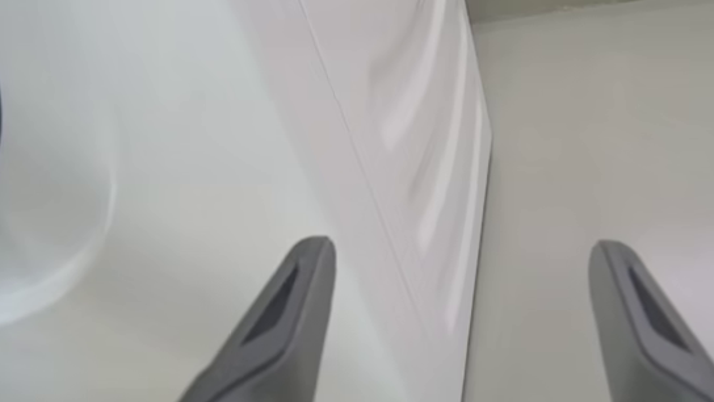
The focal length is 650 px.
1. How far is the point at column 26, row 61 located from the point at column 57, row 118? Measure in centimetres. Tell me briefly.
Close to 3.2 cm.
2. What's nearer the camera in this picture, the point at column 1, row 37 or the point at column 163, row 344? Answer in a sentence.
That's the point at column 1, row 37.
3. Depth of the point at column 57, row 118 from the viewer? Measure in centimetres. Answer in a sentence.
The camera is 31.9 cm from the point at column 57, row 118.
4. The point at column 303, row 95 and the point at column 561, row 142: which is further from the camera? Answer in a sentence.
The point at column 561, row 142 is the farther one.
5. What is the distance between the camera and the point at column 21, row 54? Measure in centimetres. Tell me briefly.
29.7 cm.
6. Guess how far the point at column 26, row 61 is from the lens. Measure in centimetres. Tell me briefly.
Looks like 29.8 cm.
7. how far between the point at column 21, row 54 and the point at column 163, row 344
Measure in centimetres. Answer in a sentence.
It's about 19.3 cm.
